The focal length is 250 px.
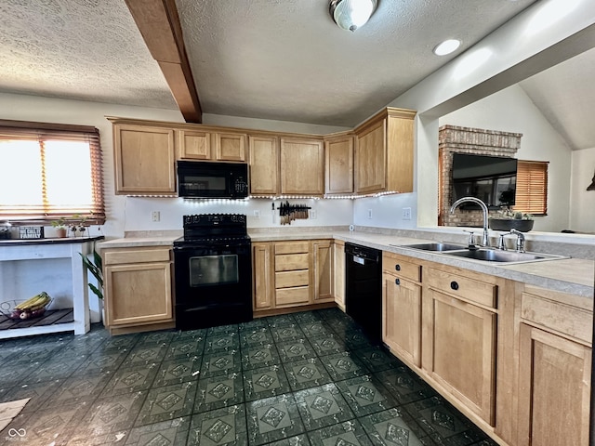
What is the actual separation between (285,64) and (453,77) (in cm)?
140

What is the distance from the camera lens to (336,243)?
2.95 metres

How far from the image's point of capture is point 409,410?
1473mm

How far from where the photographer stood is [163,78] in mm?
2309

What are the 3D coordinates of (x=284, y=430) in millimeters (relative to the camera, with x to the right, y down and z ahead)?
(-68, 1130, 1351)

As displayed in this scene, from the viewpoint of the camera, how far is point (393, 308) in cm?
194

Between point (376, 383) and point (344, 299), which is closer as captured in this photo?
point (376, 383)

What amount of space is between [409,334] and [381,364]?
352 mm

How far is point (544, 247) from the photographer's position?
1528 mm

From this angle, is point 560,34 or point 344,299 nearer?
point 560,34

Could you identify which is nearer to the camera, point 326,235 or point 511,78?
point 511,78

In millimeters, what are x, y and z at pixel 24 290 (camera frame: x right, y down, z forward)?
(-2937, 725, 2674)

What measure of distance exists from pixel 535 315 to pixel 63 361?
3.12 meters

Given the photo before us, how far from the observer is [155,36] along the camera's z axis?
1512mm

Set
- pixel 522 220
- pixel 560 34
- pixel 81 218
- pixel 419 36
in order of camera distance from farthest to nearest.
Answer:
pixel 81 218 > pixel 522 220 > pixel 419 36 > pixel 560 34

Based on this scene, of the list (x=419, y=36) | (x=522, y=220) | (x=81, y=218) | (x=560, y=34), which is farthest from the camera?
(x=81, y=218)

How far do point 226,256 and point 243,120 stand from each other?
182 cm

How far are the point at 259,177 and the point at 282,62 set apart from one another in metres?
1.25

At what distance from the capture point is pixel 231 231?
9.68ft

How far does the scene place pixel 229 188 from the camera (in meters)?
2.85

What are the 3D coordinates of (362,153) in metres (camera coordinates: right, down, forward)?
(0.74, -0.79, 2.84)

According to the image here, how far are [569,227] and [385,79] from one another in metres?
5.21

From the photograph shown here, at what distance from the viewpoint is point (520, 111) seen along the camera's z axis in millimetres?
4223
